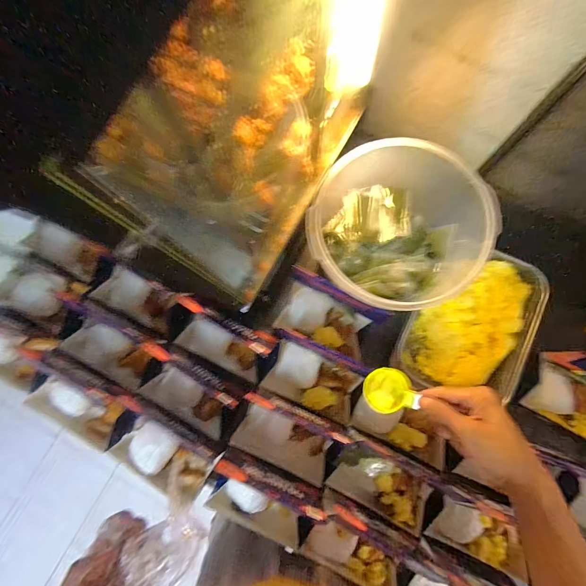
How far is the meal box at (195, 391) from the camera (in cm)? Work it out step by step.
Endpoints: (162, 368), (243, 419)
True size ≈ 16.3 cm
Size in the image = sqrt((243 - 162)^2 + (419 - 368)^2) = 96 px
Focal length ≈ 310 px
Depth = focal length * true size / size in the image = 310 * 16.3 / 96 = 52.6 cm
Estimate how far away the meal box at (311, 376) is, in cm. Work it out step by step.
Endpoints: (261, 380), (349, 419)
True size ≈ 18.5 cm
Size in the image = sqrt((349 - 261)^2 + (419 - 380)^2) = 96 px
Depth = focal length * true size / size in the image = 310 * 18.5 / 96 = 59.7 cm
